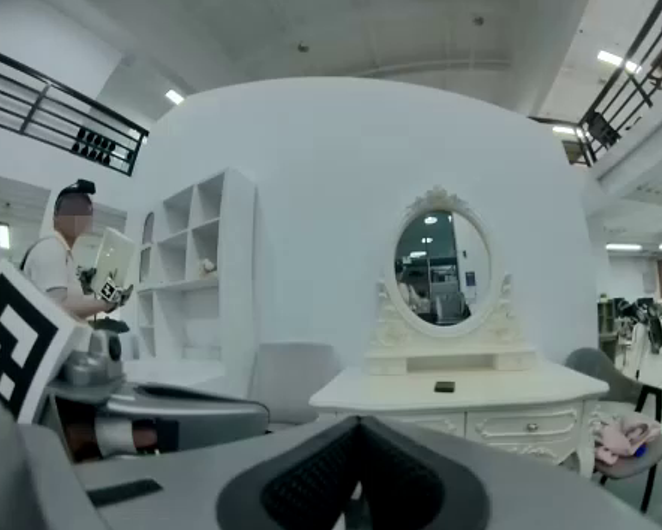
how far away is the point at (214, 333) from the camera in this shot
1.404 m

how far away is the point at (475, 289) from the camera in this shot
0.913 m

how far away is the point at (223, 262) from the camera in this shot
1.158 m

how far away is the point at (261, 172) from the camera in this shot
1.477 m

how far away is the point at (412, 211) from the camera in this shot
1.027 m

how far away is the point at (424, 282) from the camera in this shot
0.999 m

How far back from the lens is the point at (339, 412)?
0.592 m

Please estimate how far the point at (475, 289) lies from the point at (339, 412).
0.805 m

